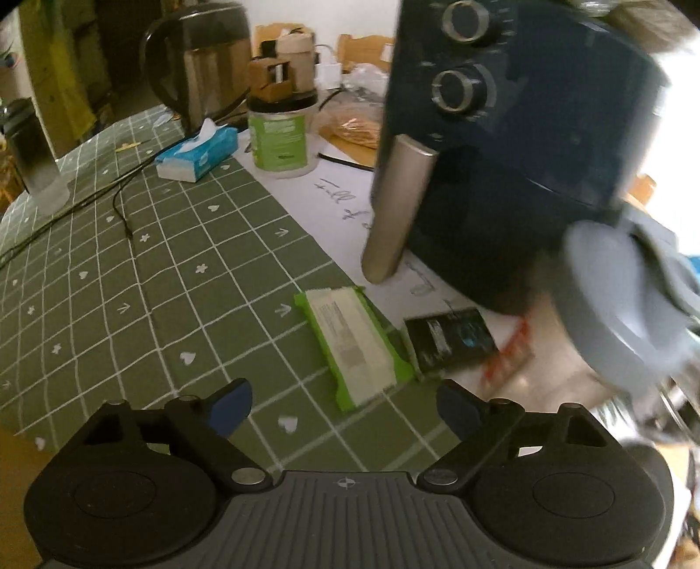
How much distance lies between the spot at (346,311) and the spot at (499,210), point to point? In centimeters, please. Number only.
14.3

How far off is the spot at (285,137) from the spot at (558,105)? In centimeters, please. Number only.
31.6

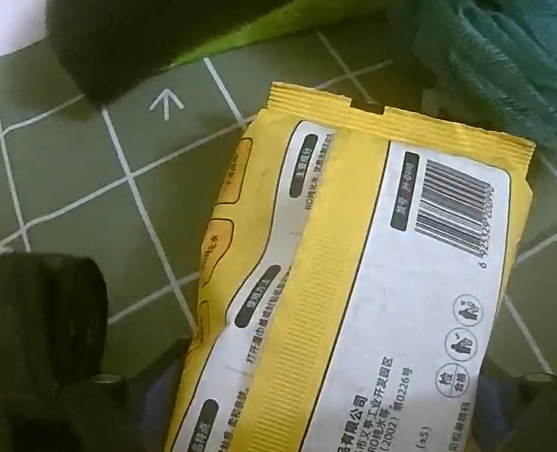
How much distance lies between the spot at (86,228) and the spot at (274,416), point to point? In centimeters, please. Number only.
11.3

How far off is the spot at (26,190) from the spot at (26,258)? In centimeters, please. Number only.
5.8

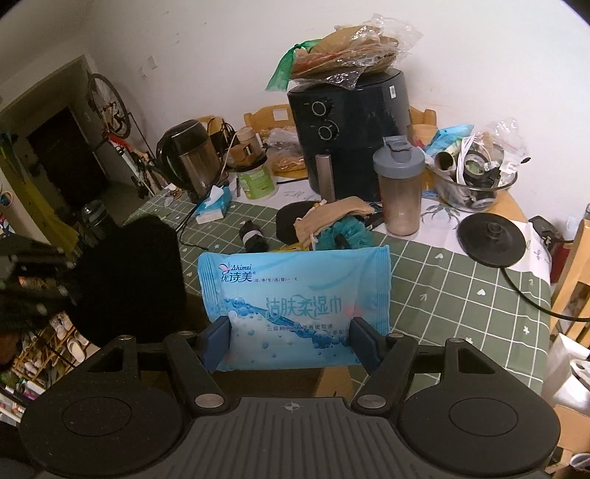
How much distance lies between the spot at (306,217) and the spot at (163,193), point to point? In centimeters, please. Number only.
83.0

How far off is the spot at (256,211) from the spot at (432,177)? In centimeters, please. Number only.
43.5

